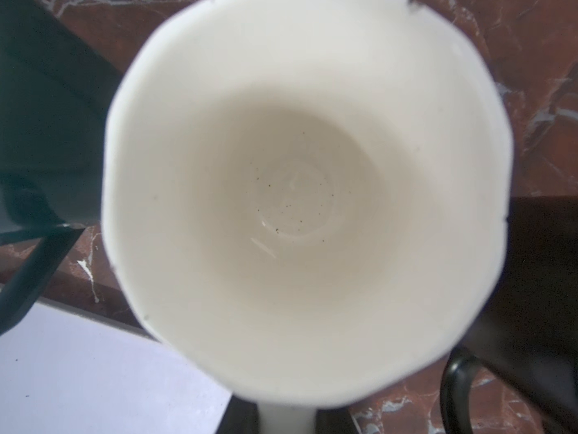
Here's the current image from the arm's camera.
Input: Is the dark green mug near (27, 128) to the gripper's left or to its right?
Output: left
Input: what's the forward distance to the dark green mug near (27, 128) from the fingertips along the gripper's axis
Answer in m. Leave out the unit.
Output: 0.005
